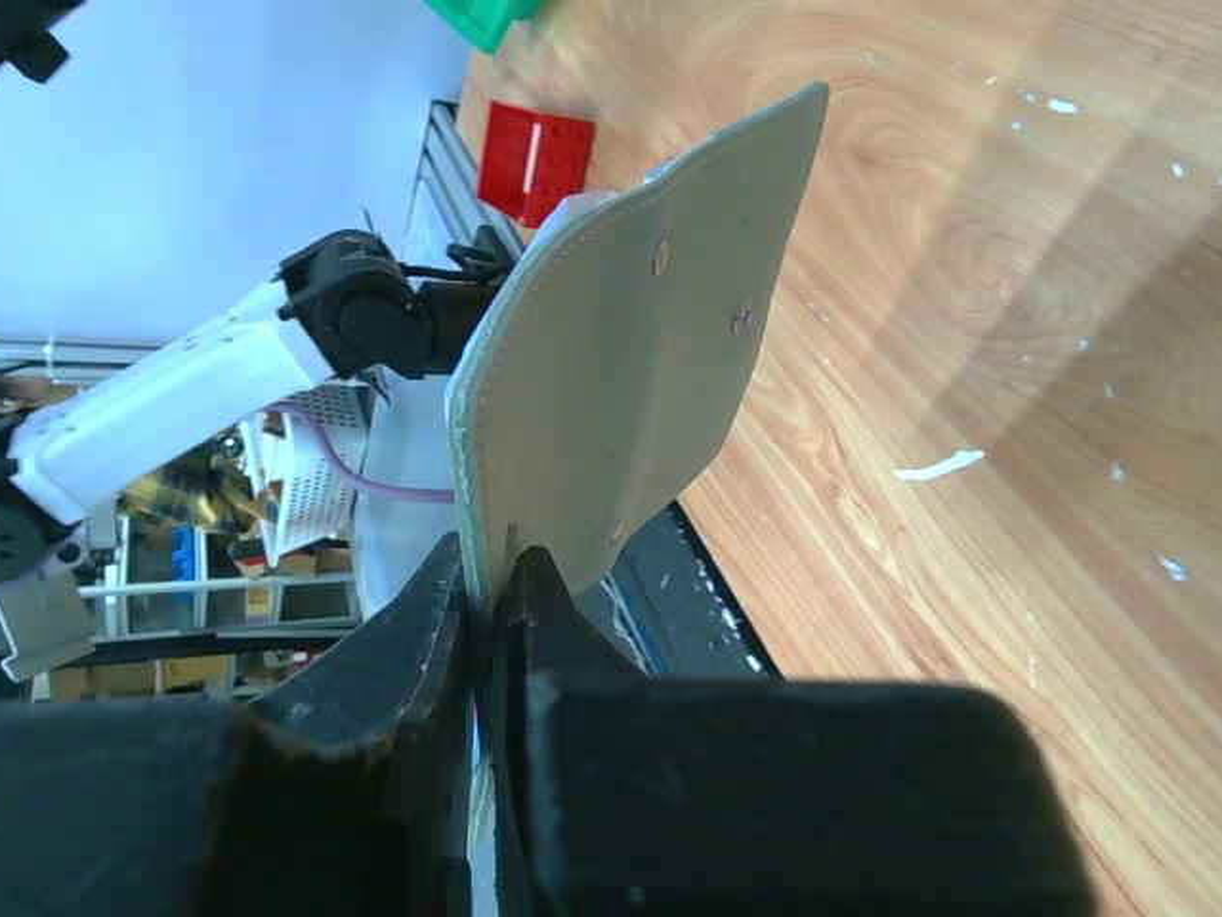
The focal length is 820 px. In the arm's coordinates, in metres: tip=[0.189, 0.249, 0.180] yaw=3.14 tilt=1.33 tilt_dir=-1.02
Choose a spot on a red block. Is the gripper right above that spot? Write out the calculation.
Red block: at (535, 148)
Where the gripper would land: (1075, 541)
Gap right in the image ≈ -0.266 m
Gap up in the image ≈ 0.222 m
Image right, in the arm's axes = (cos(yaw), sin(yaw)) = (cos(3.14), sin(3.14)) = (-1.000, 0.002)
Image up, in the arm's axes = (-sin(yaw), cos(yaw)) = (-0.002, -1.000)
Move = gap right × image right + gap up × image up = -0.266 × (-1.000, 0.002) + 0.222 × (-0.002, -1.000) = (0.266, -0.223) m
New position = tip + move = (0.189, 0.249) + (0.266, -0.223) = (0.455, 0.026) m
Distance to move = √(0.266² + (-0.223)²) = 0.347 m
Lined up (within 0.02 m)? 0.347 ≥ 0.02, so no
